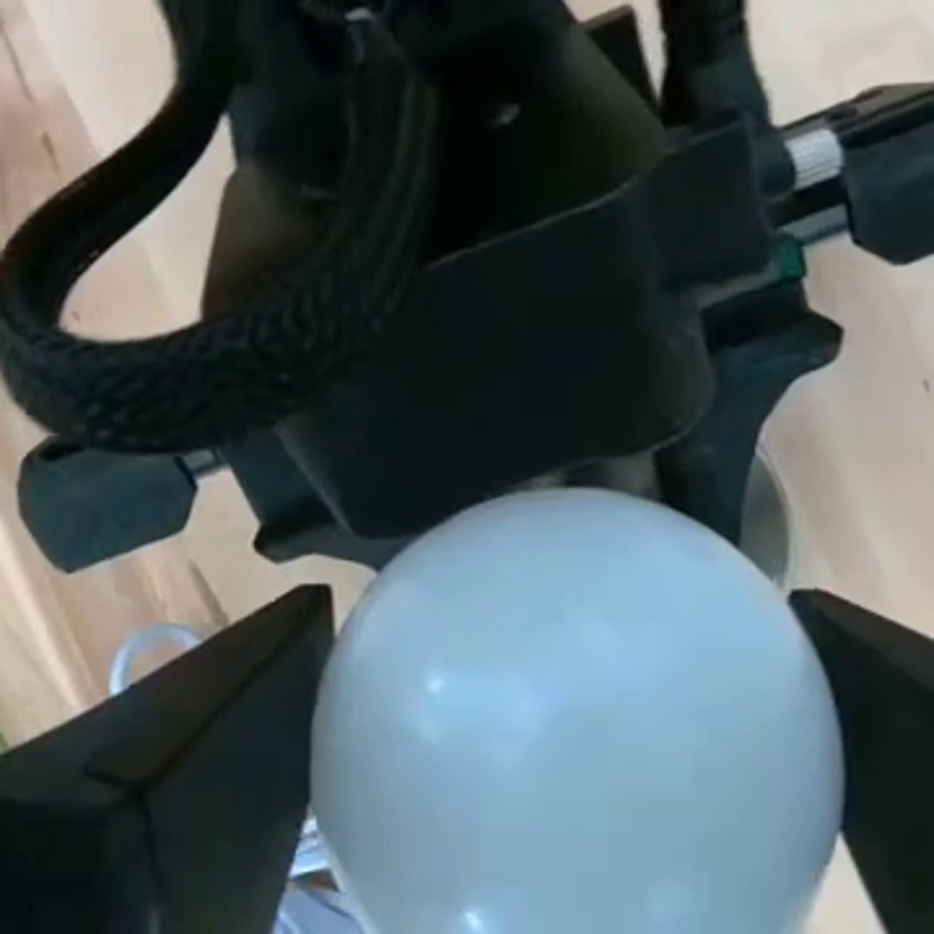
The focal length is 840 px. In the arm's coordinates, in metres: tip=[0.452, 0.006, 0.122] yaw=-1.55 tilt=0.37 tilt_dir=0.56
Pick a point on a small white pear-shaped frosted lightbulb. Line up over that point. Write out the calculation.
Small white pear-shaped frosted lightbulb: pixel (577, 764)
Where the gripper would land: (570, 615)
Error right in the picture ≈ 0.004 m
Error up in the picture ≈ -0.007 m
Picture right, in the arm's axes = (cos(yaw), sin(yaw)) = (cos(-1.55), sin(-1.55)) = (0.021, -1.000)
Picture up, in the arm's axes = (-sin(yaw), cos(yaw)) = (1.000, 0.021)
Move = error right × picture right + error up × picture up = 0.004 × (0.021, -1.000) + (-0.007) × (1.000, 0.021) = (-0.007, -0.004) m
Goal = tip + move = (0.452, 0.006) + (-0.007, -0.004) = (0.445, 0.002) m
Length of the move = √((-0.007)² + (-0.004)²) = 0.008 m
Already lined up (within 0.02 m)? 0.008 < 0.02, so yes
